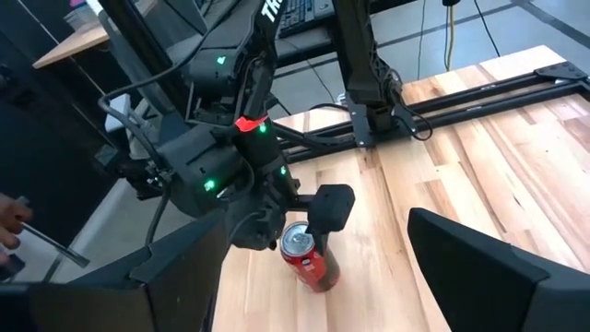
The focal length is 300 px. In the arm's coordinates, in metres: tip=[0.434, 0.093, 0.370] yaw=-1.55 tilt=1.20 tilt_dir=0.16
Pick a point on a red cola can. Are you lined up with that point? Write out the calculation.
Red cola can: at (316, 267)
Spot straight below the gripper: below the picture
Gap right in the picture ≈ -0.076 m
Gap up in the picture ≈ 0.141 m
Picture right, in the arm's axes = (cos(yaw), sin(yaw)) = (cos(-1.55), sin(-1.55)) = (0.021, -1.000)
Picture up, in the arm's axes = (-sin(yaw), cos(yaw)) = (1.000, 0.021)
Move = gap right × picture right + gap up × picture up = -0.076 × (0.021, -1.000) + 0.141 × (1.000, 0.021) = (0.139, 0.079) m
Goal = tip + move = (0.434, 0.093) + (0.139, 0.079) = (0.573, 0.172) m
Length of the move = √(0.139² + 0.079²) = 0.160 m
Lined up (within 0.02 m)? 0.160 ≥ 0.02, so no
